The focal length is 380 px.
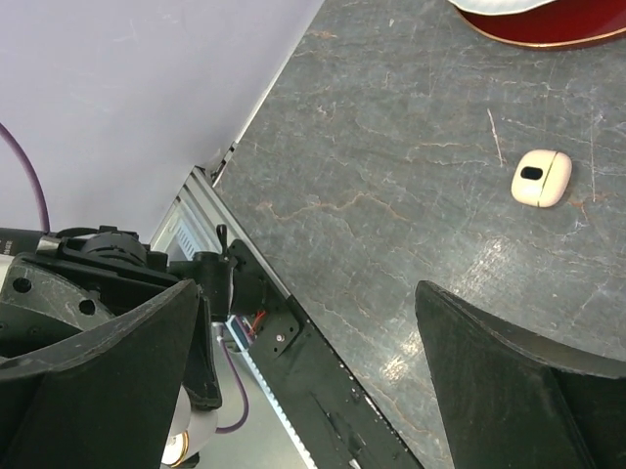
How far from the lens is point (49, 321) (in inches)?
7.92

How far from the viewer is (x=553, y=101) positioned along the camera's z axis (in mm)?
377

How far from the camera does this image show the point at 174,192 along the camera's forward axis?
76.3 cm

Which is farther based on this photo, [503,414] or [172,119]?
[172,119]

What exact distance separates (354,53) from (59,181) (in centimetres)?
51.2

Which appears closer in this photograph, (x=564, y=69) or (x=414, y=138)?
(x=564, y=69)

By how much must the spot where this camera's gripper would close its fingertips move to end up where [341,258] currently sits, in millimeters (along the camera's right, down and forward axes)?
(42, 9, 353)

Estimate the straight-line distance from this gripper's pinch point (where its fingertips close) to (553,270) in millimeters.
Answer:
306

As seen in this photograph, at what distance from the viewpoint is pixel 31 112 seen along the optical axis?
0.541 metres

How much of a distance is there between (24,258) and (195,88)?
537 millimetres

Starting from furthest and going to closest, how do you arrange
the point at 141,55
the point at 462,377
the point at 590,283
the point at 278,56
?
1. the point at 278,56
2. the point at 141,55
3. the point at 590,283
4. the point at 462,377

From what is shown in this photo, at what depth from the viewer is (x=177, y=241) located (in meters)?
0.742

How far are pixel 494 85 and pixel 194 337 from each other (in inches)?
15.83

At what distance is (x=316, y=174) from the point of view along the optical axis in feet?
1.815

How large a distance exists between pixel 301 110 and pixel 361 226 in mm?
223

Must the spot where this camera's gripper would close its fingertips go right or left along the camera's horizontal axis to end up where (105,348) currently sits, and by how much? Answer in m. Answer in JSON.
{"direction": "left", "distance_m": 0.043}

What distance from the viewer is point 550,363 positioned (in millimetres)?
70

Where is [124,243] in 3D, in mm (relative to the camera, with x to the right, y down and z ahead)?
(-143, 6, 291)

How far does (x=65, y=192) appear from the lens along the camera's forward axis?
0.640 m

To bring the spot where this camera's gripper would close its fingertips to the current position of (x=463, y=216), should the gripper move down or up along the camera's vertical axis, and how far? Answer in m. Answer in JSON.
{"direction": "up", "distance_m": 0.041}

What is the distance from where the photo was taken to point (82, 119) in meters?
0.584

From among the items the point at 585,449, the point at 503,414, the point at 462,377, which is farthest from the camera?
the point at 462,377

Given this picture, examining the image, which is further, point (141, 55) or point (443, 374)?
point (141, 55)

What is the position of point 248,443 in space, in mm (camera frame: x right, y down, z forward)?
(-90, 299, 545)

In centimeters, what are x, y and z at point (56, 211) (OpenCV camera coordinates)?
(-43.8, -4.1, 65.0)

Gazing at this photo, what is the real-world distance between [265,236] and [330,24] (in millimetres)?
343

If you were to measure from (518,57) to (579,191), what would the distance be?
16.2 cm
